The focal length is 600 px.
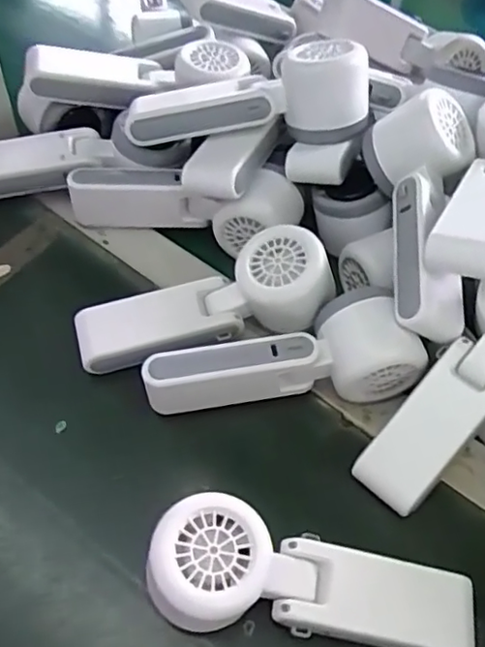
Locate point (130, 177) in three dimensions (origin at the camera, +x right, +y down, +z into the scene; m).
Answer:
(-0.080, -0.103, 0.436)

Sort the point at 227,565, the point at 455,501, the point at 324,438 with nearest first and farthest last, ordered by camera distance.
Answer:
the point at 227,565 < the point at 455,501 < the point at 324,438

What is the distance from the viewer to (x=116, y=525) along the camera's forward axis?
37.3 centimetres

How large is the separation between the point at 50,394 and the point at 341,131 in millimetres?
257

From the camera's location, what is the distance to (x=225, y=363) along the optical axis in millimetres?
348

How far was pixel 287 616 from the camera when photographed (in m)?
0.28

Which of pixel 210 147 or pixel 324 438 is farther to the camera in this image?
pixel 210 147

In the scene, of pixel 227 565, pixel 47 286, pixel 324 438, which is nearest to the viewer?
pixel 227 565

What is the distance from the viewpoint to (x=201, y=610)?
26.4cm

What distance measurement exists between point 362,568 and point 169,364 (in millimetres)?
151

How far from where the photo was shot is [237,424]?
0.38 meters

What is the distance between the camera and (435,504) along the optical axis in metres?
0.34

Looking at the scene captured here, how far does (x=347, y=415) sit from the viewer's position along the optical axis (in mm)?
381

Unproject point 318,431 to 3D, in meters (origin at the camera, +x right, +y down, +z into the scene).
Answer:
(0.047, 0.068, 0.375)

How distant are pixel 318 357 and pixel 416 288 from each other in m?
0.07

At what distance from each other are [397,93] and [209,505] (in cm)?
31.5

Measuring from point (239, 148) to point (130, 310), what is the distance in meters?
0.13

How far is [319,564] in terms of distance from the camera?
0.30 m

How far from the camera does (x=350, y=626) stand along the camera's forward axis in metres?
0.28

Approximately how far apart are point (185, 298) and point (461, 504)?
0.680 feet

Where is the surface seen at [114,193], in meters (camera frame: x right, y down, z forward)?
(-0.090, -0.091, 0.431)

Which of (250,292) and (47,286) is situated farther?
(47,286)

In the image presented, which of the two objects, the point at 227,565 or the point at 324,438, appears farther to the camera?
the point at 324,438
